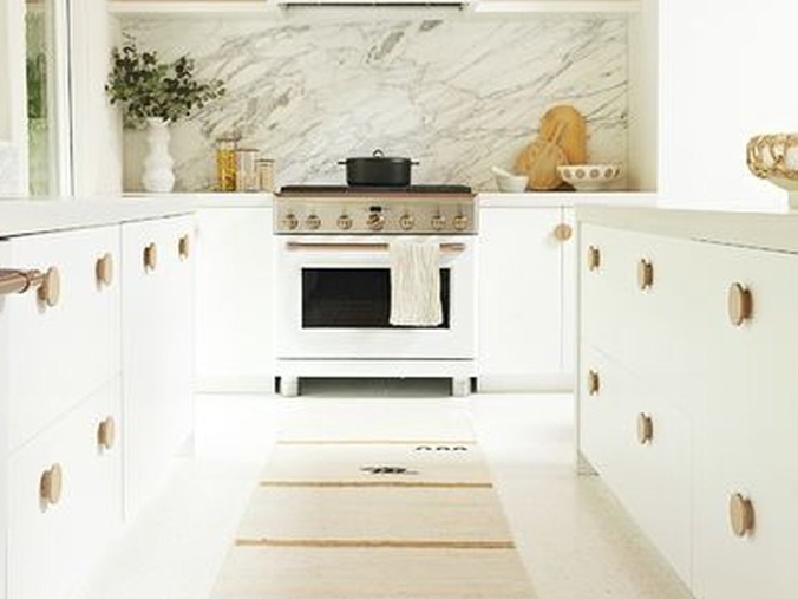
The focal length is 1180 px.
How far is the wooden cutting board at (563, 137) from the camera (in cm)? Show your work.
Opposite edges: (563, 103), (563, 164)
Actual size ≈ 25.8 cm
Size in the image = 164 - 103 = 61 px
Distance from the camera = focal length × actual size / size in the image = 1180 × 25.8 / 61 = 499.1 cm
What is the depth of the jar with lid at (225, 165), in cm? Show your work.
Opposite edges: (226, 137), (226, 192)
Actual size ≈ 23.3 cm
Size in the image = 192 - 137 = 55 px
Distance from the camera = focal length × actual size / size in the image = 1180 × 23.3 / 55 = 499.9 cm
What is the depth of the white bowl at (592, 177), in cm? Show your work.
Opposite edges: (558, 173), (620, 173)
Actual size ≈ 25.5 cm
Size in the image = 620 - 558 = 62 px
Distance from the camera = focal length × actual size / size in the image = 1180 × 25.5 / 62 = 485.3 cm
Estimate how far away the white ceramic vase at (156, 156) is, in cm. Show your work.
Opposite edges: (158, 119), (158, 194)
Actual size ≈ 31.5 cm
Size in the image = 194 - 119 = 75 px
Distance from the camera = focal length × actual size / size in the image = 1180 × 31.5 / 75 = 495.6 cm
